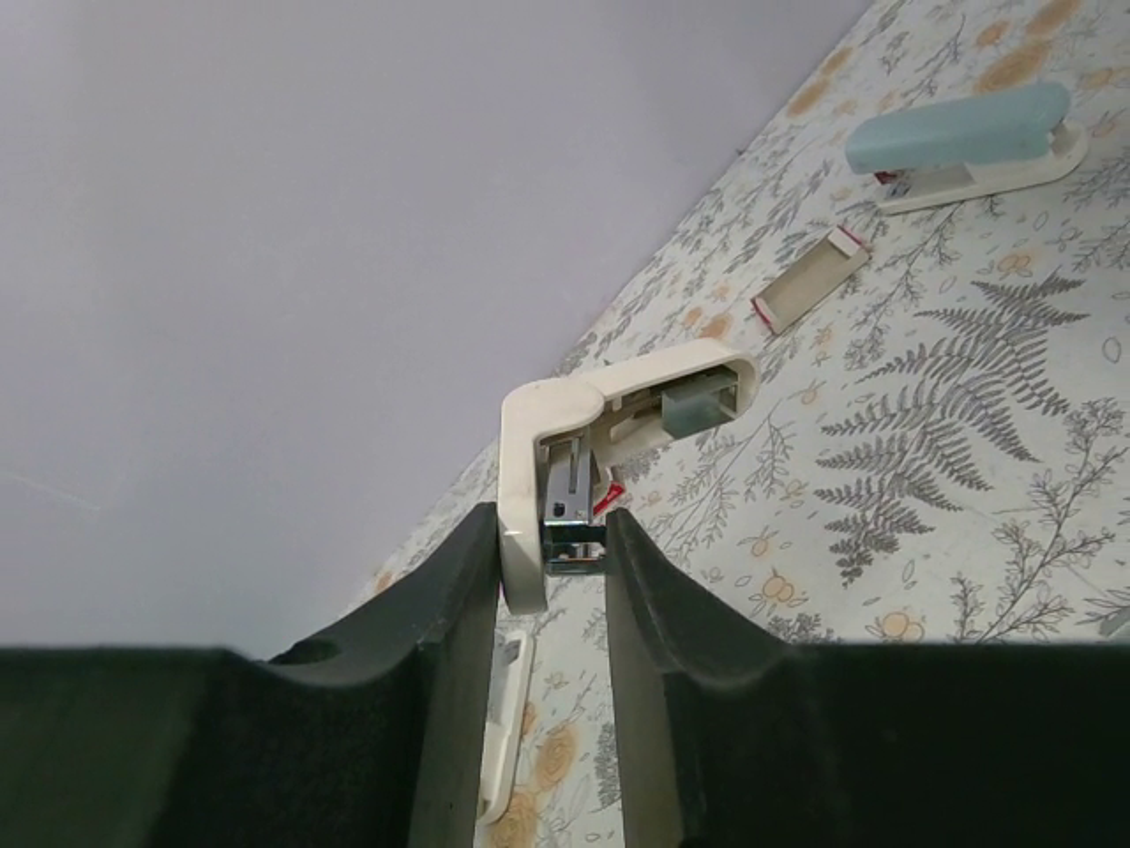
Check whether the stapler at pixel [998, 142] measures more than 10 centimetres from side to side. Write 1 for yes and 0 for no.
0
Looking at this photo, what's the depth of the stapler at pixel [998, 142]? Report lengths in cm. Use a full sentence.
From the lens, the stapler at pixel [998, 142] is about 31.5 centimetres away.
